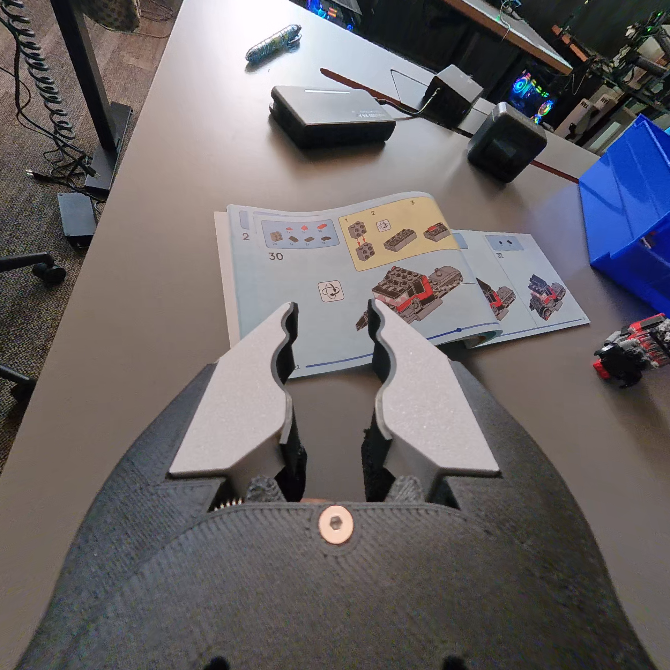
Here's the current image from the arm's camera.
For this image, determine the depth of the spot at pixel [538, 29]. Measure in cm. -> 285.0
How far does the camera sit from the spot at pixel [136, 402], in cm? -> 13.1
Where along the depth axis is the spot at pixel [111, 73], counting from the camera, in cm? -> 137.3
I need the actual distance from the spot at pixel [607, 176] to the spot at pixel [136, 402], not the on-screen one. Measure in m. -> 0.664
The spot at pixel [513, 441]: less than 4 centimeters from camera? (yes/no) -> no
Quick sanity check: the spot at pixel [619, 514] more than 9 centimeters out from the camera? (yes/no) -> yes
